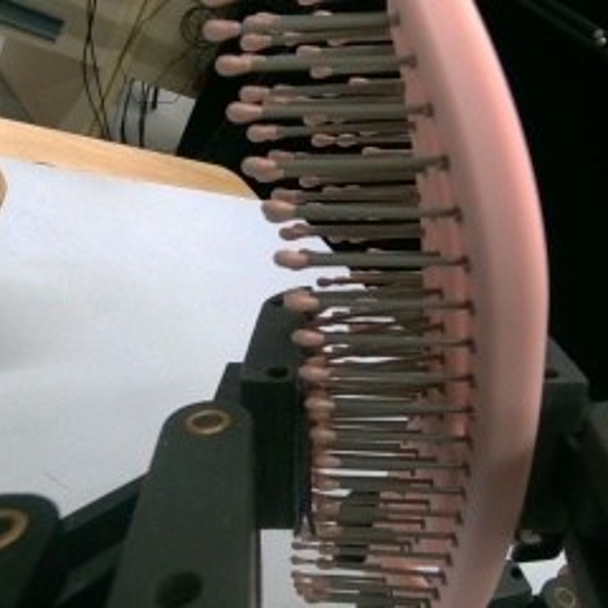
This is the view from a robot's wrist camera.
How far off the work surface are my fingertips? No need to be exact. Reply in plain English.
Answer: The tips are 16 cm up.
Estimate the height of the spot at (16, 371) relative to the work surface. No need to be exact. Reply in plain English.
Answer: Its height is 0 cm.
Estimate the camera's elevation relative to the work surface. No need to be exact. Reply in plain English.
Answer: The camera is at 21 cm.
